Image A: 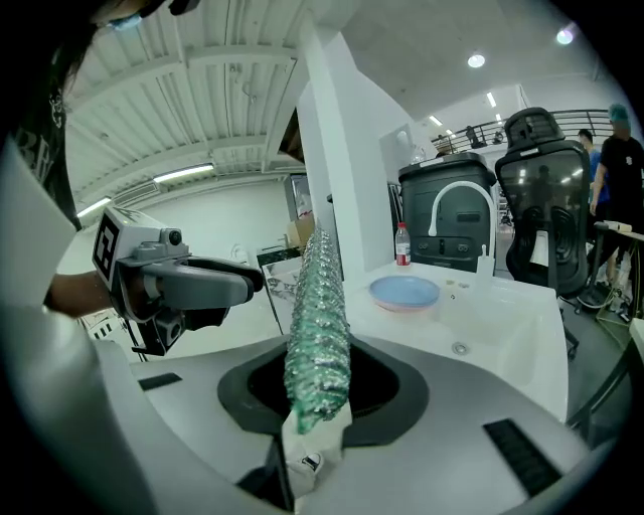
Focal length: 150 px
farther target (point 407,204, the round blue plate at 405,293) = point 407,204
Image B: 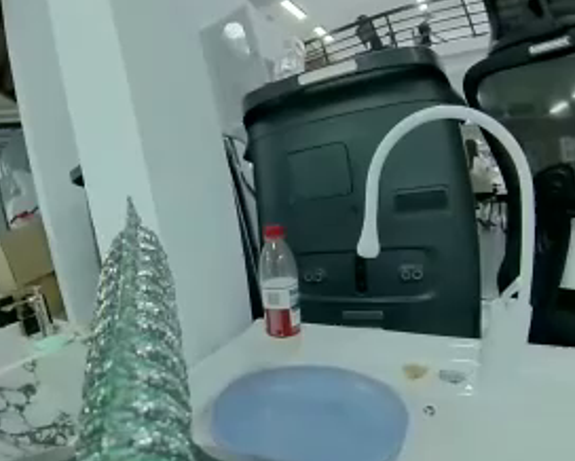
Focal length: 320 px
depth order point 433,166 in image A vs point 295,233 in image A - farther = point 295,233 in image A
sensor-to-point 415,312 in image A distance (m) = 0.41
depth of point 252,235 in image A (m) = 3.68
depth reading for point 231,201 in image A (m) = 3.37
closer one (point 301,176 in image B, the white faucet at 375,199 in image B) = white faucet at 375,199 in image B
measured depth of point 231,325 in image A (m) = 1.73
